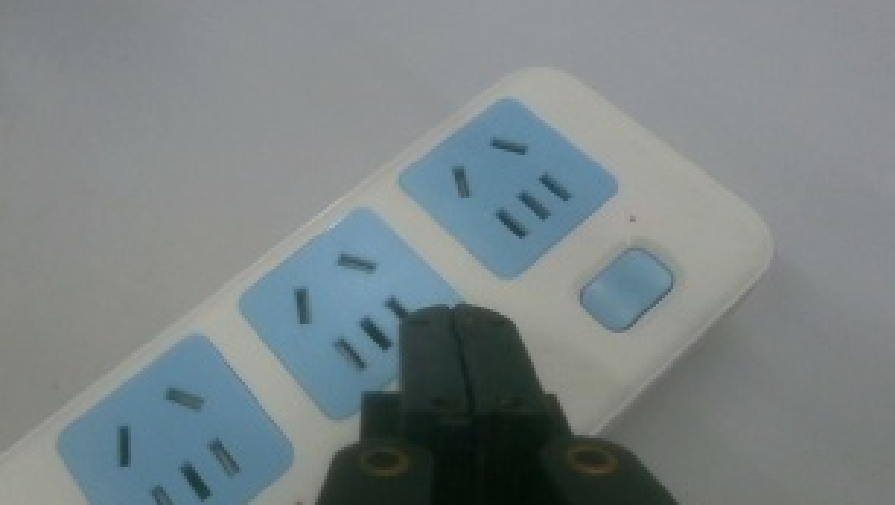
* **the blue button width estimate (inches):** 0.5
